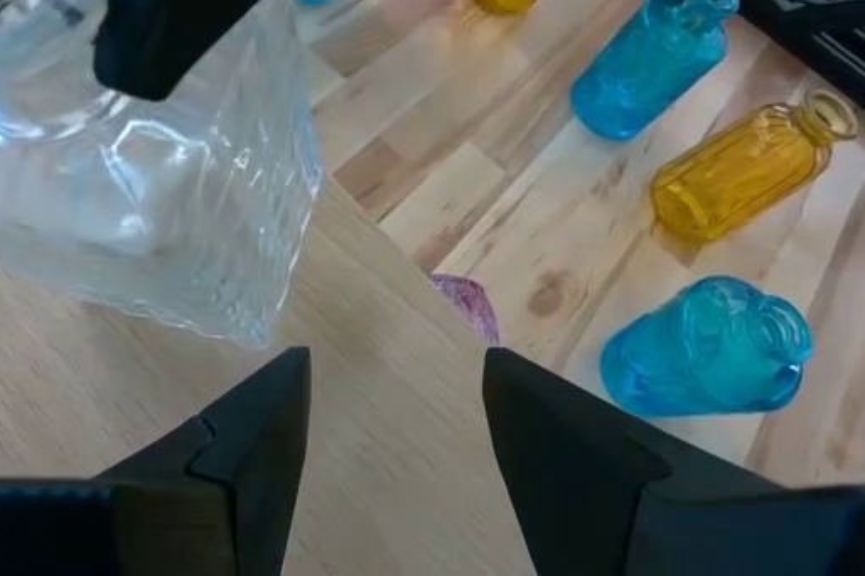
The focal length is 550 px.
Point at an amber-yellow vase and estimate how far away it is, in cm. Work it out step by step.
Location: (766, 155)
Edges: (731, 126), (778, 200)
Size in pixels = √((778 − 731)² + (200 − 126)²) = 88 px
True size ≈ 5.5 cm
Distance from the camera = focal length × true size ÷ size in pixels = 550 × 5.5 ÷ 88 = 34.4 cm
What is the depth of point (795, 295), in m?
0.40
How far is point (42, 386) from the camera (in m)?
0.13
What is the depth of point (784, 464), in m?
0.34
